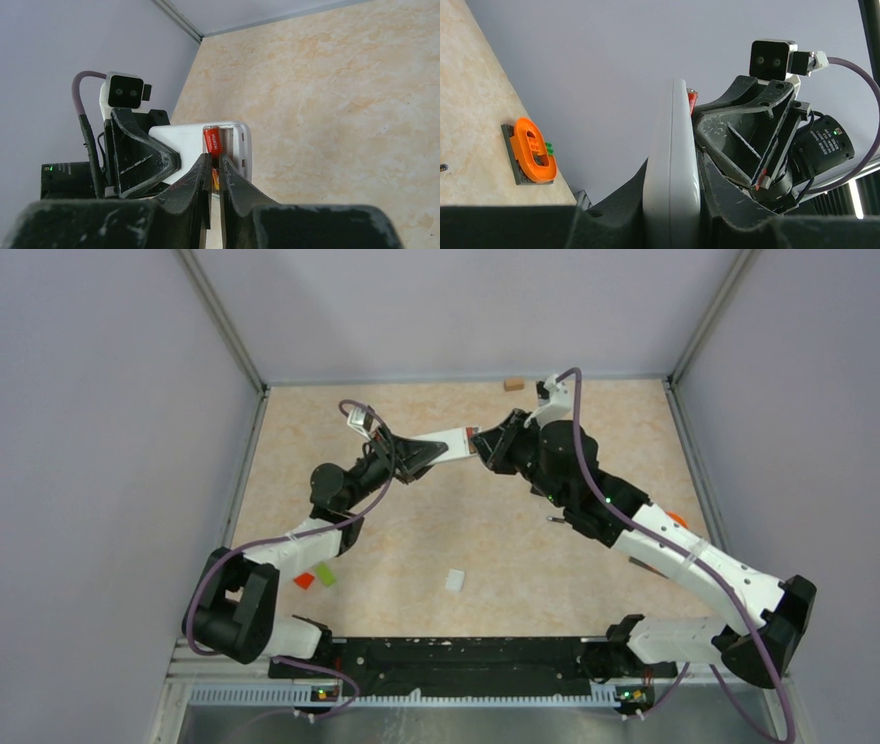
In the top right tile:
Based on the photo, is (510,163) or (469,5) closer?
(510,163)

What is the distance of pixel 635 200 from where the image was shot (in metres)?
0.09

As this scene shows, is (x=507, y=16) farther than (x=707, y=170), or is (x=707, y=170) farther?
(x=507, y=16)

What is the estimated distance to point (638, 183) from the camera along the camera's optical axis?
0.11m

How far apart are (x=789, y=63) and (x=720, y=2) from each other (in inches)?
20.97

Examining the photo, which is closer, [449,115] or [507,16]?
[449,115]

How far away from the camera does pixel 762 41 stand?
0.948 ft

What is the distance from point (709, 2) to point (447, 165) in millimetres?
660

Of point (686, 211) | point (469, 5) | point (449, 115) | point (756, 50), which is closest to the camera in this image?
point (686, 211)

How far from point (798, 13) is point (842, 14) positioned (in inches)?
5.27

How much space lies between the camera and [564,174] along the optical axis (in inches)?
33.13

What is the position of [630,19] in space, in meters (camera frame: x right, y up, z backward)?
(-0.075, 0.273, -0.742)

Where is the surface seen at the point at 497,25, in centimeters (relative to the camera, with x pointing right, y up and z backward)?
(-40.1, 24.6, -72.7)

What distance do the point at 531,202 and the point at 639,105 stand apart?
35.9 cm

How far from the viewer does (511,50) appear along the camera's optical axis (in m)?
0.74

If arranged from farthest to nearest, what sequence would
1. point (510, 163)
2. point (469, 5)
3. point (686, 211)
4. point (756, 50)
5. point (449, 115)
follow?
point (469, 5), point (510, 163), point (449, 115), point (756, 50), point (686, 211)

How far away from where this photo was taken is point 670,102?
0.495ft

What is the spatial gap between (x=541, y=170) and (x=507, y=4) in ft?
1.39

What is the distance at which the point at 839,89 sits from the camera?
0.83 m

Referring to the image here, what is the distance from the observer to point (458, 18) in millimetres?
606

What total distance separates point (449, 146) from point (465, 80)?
0.16 m

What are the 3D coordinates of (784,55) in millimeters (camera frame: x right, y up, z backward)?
(127, 70, -280)

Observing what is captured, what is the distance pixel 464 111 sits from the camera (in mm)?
508
